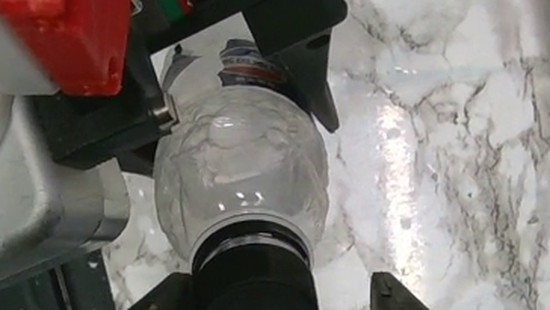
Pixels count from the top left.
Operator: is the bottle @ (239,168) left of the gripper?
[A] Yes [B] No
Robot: A
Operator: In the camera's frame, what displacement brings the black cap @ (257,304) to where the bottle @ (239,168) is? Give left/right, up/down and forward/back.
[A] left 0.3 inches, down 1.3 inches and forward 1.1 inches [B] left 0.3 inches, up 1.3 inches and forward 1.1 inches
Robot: B
